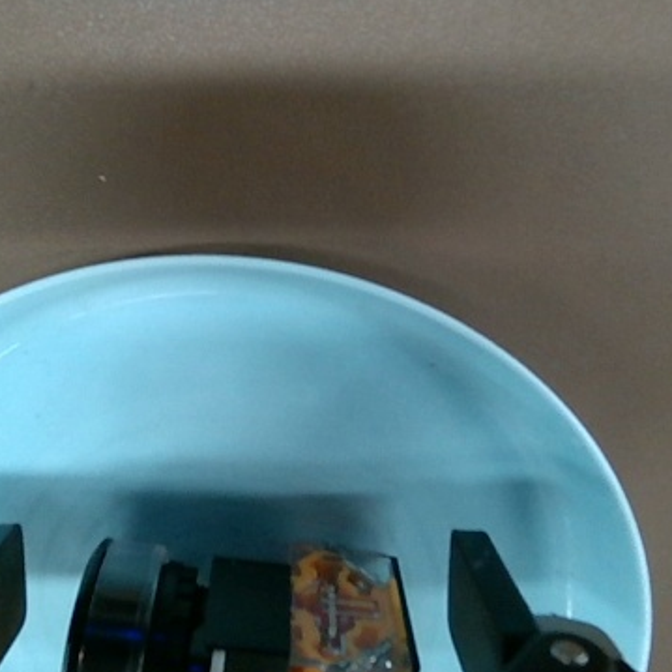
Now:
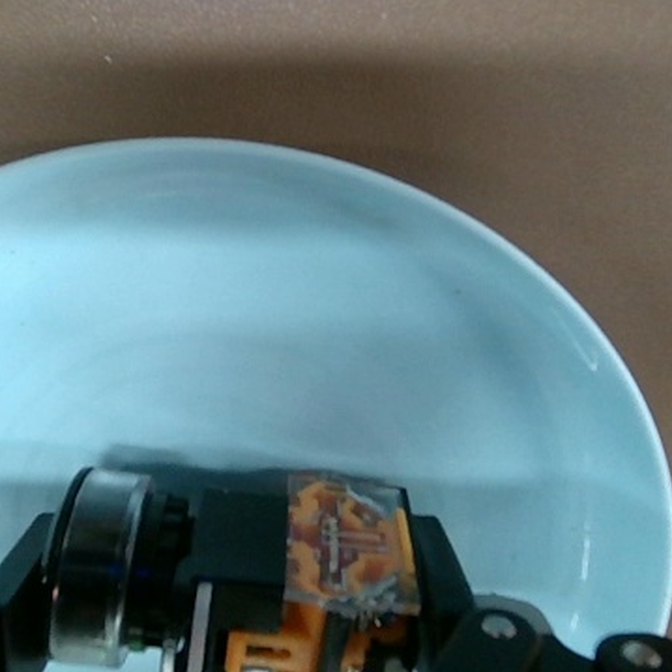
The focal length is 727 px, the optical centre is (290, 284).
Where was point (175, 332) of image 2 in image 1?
[179, 403]
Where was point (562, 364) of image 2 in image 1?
[522, 424]
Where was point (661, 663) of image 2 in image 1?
on the gripper
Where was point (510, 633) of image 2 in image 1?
on the gripper
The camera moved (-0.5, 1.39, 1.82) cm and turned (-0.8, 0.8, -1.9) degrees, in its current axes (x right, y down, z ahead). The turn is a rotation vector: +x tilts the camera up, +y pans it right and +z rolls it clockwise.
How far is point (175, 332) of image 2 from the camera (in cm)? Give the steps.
Same point in image 1: (179, 403)
Lens distortion: small
Without the rotation = (179, 403) rotated by (0.8, -0.8, 1.9) degrees = (165, 389)
Shift in y = 389 − 332 = 57 px
Pixels from centre = 389 − 284 = 105 px
Depth = (focal length × move down − pixels from centre × move ahead) / shift = (727 × 1.39 − 105 × 1.82) / 57 = (1010.53 − 191.1) / 57 = 819.43 / 57 = 14.4 cm
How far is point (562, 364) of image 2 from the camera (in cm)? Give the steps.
Same point in image 1: (522, 424)
Lens distortion: small
Without the rotation = (522, 424) rotated by (0.8, -0.8, 1.9) degrees = (506, 420)
Shift in x = 506 − 562 = -56 px
Pixels from centre = 506 − 290 = 216 px
Depth = (focal length × move right − pixels from centre × move ahead) / shift = (727 × (-0.5) − 216 × 1.82) / (-56) = (-363.5 − 393.12) / (-56) = -756.62 / (-56) = 13.5 cm
